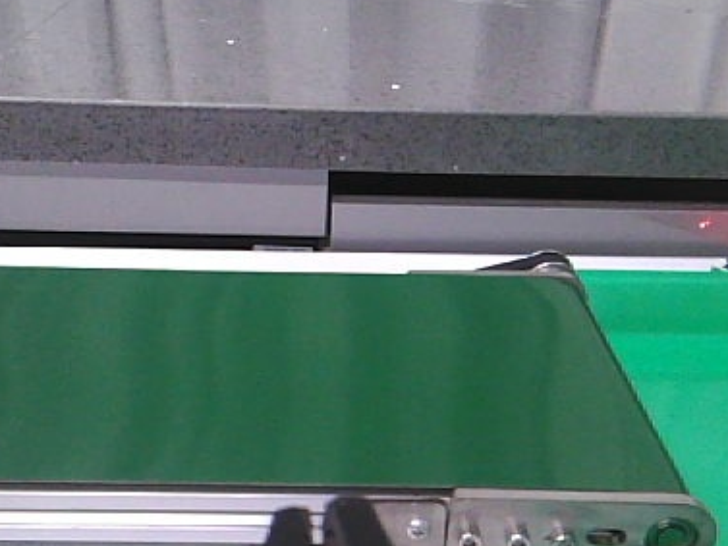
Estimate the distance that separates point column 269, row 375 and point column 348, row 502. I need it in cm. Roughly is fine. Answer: 23 centimeters
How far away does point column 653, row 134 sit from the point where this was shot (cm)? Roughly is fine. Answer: 57 centimeters
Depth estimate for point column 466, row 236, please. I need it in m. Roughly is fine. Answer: 0.62 meters
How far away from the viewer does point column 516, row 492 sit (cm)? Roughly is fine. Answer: 29 centimeters
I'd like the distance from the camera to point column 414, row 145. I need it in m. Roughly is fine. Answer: 0.57 meters
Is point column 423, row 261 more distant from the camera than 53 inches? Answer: No
